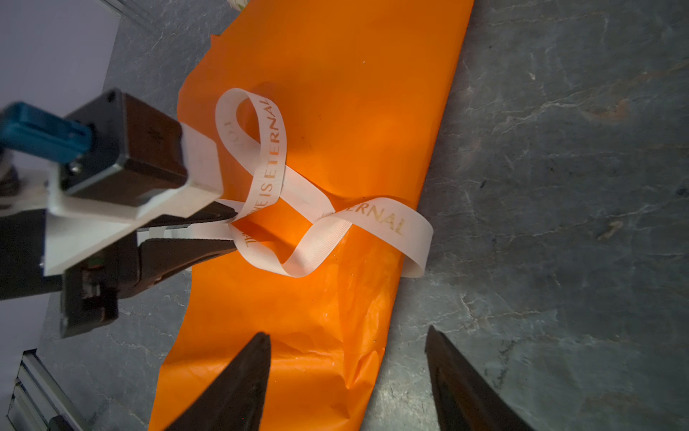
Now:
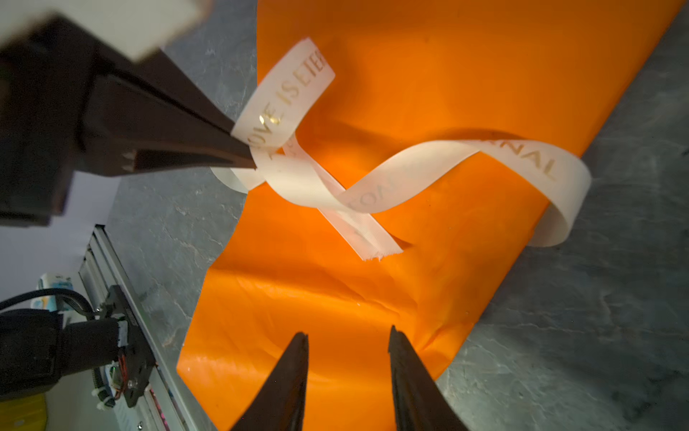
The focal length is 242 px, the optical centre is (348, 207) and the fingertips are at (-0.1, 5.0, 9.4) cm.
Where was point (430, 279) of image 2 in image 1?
[347, 320]
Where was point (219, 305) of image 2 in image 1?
[175, 398]
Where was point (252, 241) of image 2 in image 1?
[200, 325]
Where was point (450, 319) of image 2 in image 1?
[366, 350]
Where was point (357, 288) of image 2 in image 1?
[294, 344]
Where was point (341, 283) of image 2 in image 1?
[282, 343]
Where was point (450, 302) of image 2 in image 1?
[363, 336]
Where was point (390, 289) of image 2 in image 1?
[321, 336]
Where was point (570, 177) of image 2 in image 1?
[415, 231]
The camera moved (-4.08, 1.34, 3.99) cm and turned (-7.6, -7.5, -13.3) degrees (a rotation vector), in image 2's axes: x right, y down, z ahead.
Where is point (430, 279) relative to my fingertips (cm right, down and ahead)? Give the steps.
Same point in image 1: (347, 320)
Lens distortion: small
Without the rotation = (347, 320) rotated by (7.6, 7.5, 13.3) degrees = (357, 284)
Shift in x = 357 - 430 = -73 px
Pixels from centre = 357 - 348 = 9 px
Depth = (focal length * move right - pixels from centre * move ahead) / shift = (242 * (-4.08) - 9 * 3.99) / (-73) = (-987.36 - 35.91) / (-73) = -1023.27 / (-73) = 14.0 cm
Right of the camera: about 4.8 cm
Down from the camera: about 3.9 cm
Offset = (right, down, depth) - fingertips = (4.8, 3.9, 14.0) - (-0.1, 5.0, 9.4) = (4.9, -1.1, 4.6) cm
Between the fingers? no
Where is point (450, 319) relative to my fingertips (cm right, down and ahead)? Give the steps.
Same point in image 1: (366, 350)
Lens distortion: small
Without the rotation = (366, 350) rotated by (7.6, 7.5, 13.3) degrees = (368, 315)
Shift in x = 368 - 450 = -82 px
Pixels from centre = 368 - 348 = 20 px
Depth = (focal length * move right - pixels from centre * move ahead) / shift = (242 * (-4.08) - 20 * 3.99) / (-82) = (-987.36 - 79.8) / (-82) = -1067.16 / (-82) = 13.0 cm
Right of the camera: about 5.5 cm
Down from the camera: about 5.6 cm
Offset = (right, down, depth) - fingertips = (5.5, 5.6, 13.0) - (-0.1, 5.0, 9.4) = (5.6, 0.6, 3.6) cm
Between the fingers? no
